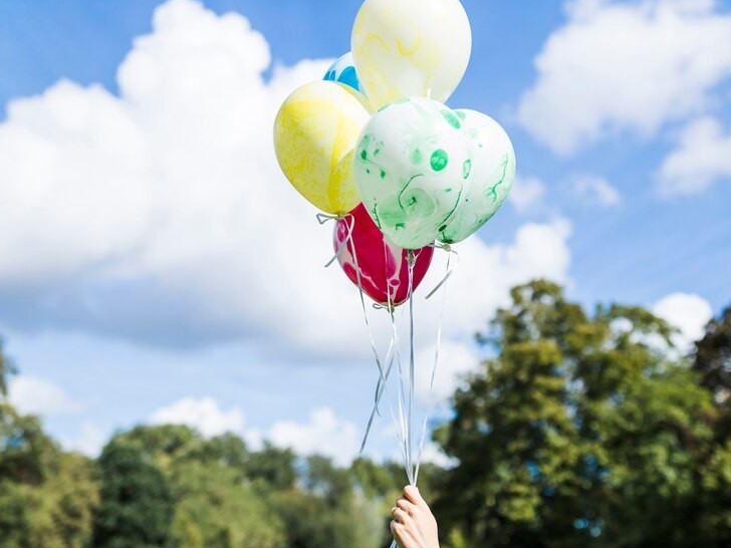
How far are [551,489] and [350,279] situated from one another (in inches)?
660

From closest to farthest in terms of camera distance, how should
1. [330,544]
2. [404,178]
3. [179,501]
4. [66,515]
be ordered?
[404,178]
[66,515]
[179,501]
[330,544]

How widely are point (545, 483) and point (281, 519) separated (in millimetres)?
27261

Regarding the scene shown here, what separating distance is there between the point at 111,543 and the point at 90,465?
303 cm

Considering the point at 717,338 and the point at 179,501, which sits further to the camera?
the point at 179,501

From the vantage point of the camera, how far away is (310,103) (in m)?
3.82

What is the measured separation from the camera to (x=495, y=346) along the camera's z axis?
69.4ft

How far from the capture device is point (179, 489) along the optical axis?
37.0 meters

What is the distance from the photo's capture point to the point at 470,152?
11.3 ft

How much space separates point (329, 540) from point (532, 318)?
26323 millimetres

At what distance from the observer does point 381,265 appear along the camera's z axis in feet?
13.0

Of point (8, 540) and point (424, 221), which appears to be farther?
point (8, 540)

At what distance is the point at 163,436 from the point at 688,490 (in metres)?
37.7

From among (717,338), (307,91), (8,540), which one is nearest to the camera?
(307,91)

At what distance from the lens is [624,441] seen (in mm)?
19241

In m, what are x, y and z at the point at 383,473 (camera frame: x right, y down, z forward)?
(1.22, 13.89, 57.93)

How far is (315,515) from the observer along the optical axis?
43.8 m

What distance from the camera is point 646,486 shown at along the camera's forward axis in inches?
688

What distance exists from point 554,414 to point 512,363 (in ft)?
5.15

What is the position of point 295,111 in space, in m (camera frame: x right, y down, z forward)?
(-0.32, -0.75, 3.84)

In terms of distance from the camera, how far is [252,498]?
140 feet

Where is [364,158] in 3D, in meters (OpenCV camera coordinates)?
(0.00, -0.46, 3.32)

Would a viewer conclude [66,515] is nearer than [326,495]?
Yes
